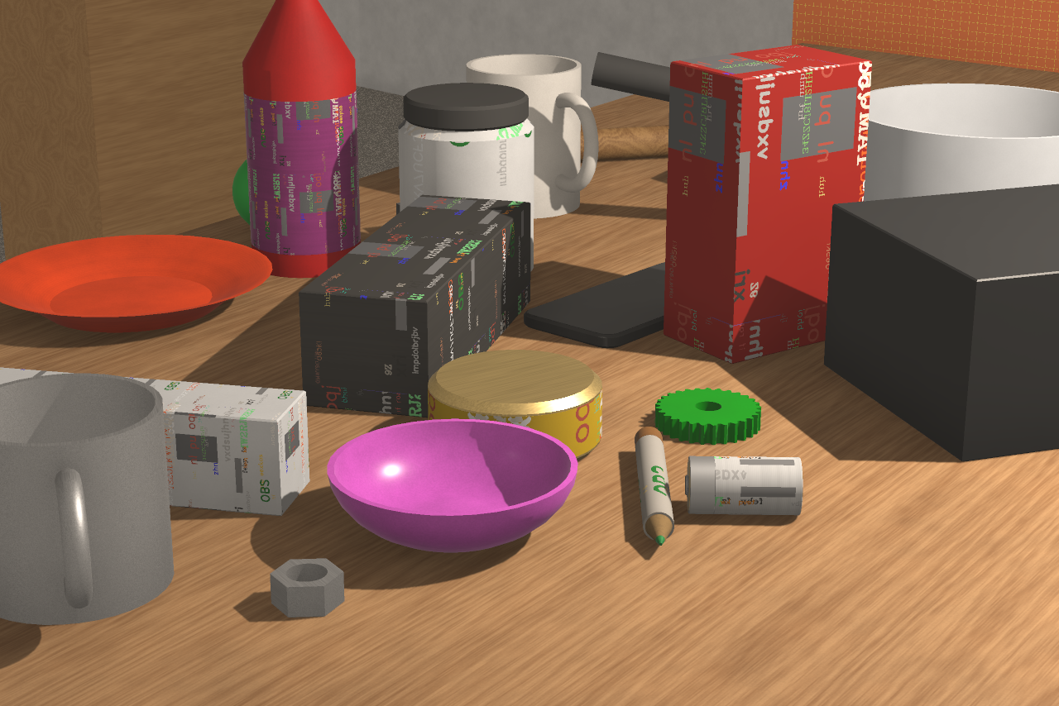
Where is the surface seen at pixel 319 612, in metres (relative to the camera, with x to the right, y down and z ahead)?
(-0.084, 0.104, 0.763)

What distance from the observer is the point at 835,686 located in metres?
0.711

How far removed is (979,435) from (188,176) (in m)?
2.850

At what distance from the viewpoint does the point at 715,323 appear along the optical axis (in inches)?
41.44

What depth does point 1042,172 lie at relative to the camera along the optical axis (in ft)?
3.795

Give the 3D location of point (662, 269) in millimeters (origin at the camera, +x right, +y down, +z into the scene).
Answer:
(83, -52, 1190)

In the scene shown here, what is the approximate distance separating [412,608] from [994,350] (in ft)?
1.032

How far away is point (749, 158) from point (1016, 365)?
0.625ft

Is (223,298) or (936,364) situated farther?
(223,298)

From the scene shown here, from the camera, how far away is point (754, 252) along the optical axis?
103.4 cm

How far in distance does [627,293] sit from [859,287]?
18.4cm

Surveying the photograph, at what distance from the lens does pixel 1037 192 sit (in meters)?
1.039

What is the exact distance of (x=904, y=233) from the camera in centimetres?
96.0

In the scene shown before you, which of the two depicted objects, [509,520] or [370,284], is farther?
[370,284]

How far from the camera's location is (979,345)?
0.897 meters

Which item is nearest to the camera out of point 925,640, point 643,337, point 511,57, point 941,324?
point 925,640

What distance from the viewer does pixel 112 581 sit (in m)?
0.759
